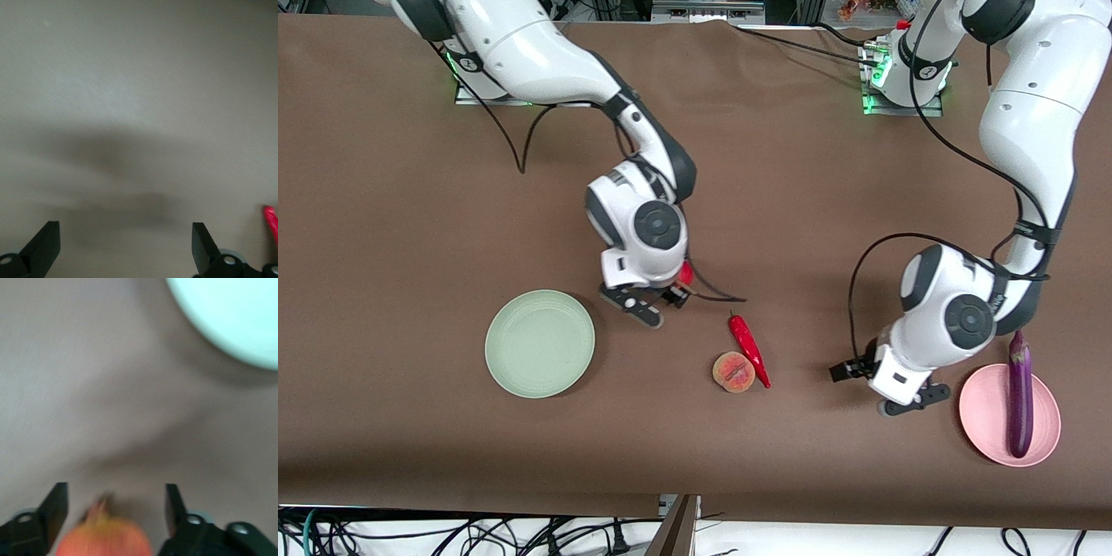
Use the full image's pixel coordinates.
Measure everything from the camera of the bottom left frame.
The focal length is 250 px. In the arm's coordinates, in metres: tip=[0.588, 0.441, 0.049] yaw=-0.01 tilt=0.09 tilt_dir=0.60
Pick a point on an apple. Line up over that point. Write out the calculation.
Apple: at (103, 538)
Spot straight below the gripper: (117, 468)
Gap right in the picture: about -0.010 m
Gap up in the picture: about -0.022 m
Picture right, in the arm's axes = (cos(yaw), sin(yaw)) = (cos(-0.01), sin(-0.01)) = (1.000, -0.010)
Picture up, in the arm's axes = (-sin(yaw), cos(yaw)) = (0.010, 1.000)
Move = gap right * picture right + gap up * picture up = -0.010 * (1.000, -0.010) + (-0.022) * (0.010, 1.000) = (-0.010, -0.022) m
Goal = tip + move = (0.588, 0.441) + (-0.010, -0.022) = (0.578, 0.419) m
Length of the move = sqrt((-0.010)^2 + (-0.022)^2) = 0.024 m
Lined up before moving (within 0.02 m)? 0.024 >= 0.02, so no
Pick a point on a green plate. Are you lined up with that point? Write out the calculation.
Green plate: at (259, 309)
Spot straight below the gripper: (117, 468)
Gap right in the picture: about 0.126 m
Gap up in the picture: about 0.139 m
Picture right, in the arm's axes = (cos(yaw), sin(yaw)) = (cos(-0.01), sin(-0.01)) = (1.000, -0.010)
Picture up, in the arm's axes = (-sin(yaw), cos(yaw)) = (0.010, 1.000)
Move = gap right * picture right + gap up * picture up = 0.126 * (1.000, -0.010) + 0.139 * (0.010, 1.000) = (0.127, 0.138) m
Goal = tip + move = (0.588, 0.441) + (0.127, 0.138) = (0.715, 0.579) m
Length of the move = sqrt(0.127^2 + 0.138^2) = 0.188 m
Lined up (within 0.02 m)? 0.188 >= 0.02, so no
